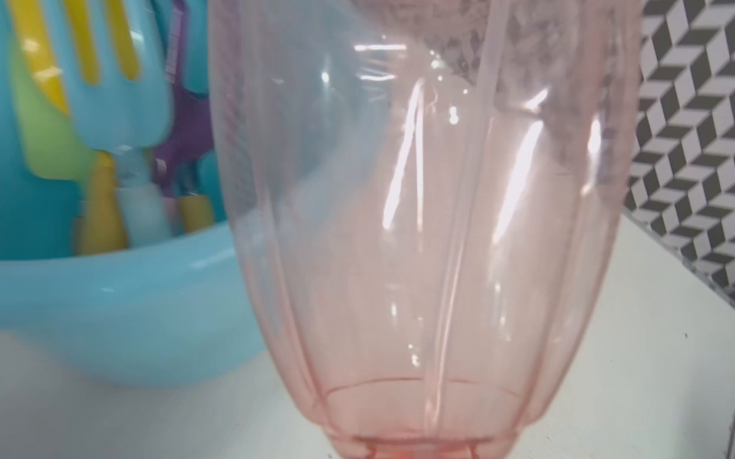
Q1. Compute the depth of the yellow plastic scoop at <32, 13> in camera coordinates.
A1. Approximately 0.221 m

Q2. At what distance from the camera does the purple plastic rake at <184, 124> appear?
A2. Approximately 0.251 m

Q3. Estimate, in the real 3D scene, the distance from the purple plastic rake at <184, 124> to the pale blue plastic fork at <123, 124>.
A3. Approximately 0.031 m

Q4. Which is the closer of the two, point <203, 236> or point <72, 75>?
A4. Point <203, 236>

